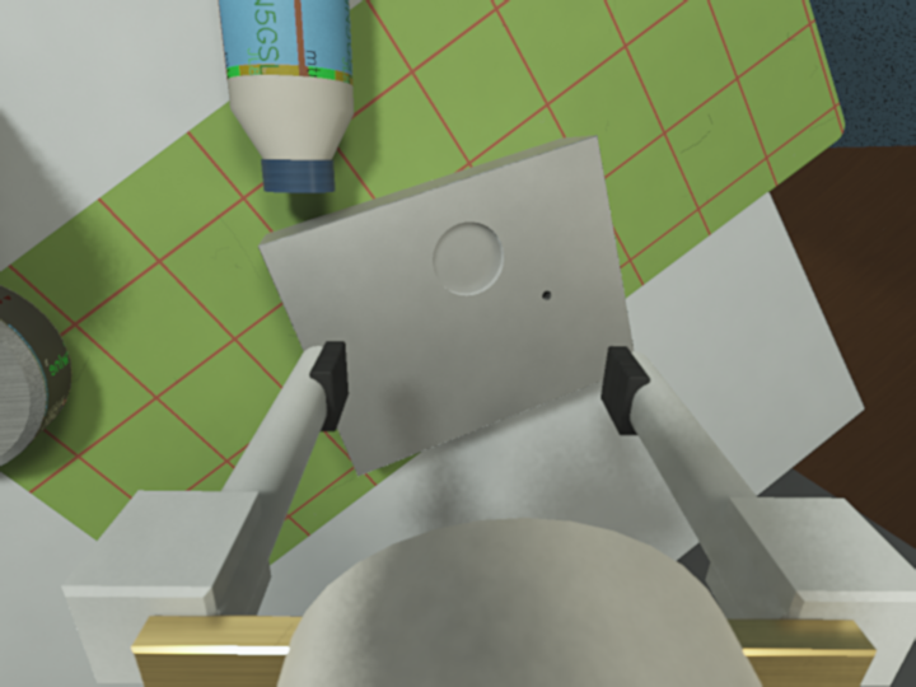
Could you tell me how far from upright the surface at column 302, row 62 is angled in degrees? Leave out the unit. 78
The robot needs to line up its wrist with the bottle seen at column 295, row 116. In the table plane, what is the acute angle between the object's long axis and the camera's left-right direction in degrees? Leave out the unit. 89
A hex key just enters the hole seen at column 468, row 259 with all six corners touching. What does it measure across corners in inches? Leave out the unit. 1.3
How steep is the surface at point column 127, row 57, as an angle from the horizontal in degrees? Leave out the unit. 0
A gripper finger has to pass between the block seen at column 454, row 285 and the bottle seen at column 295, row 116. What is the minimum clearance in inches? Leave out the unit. 0.4
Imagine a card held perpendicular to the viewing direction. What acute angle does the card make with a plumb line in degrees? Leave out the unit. 67
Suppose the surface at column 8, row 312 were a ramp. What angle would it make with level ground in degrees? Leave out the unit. 90
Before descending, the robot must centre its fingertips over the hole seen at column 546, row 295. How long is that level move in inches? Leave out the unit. 2.3
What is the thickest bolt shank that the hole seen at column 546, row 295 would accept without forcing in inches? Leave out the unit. 0.2
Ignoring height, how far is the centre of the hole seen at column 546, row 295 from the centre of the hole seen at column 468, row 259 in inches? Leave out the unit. 1.7
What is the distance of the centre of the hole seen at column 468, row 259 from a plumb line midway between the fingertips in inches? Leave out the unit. 1.1
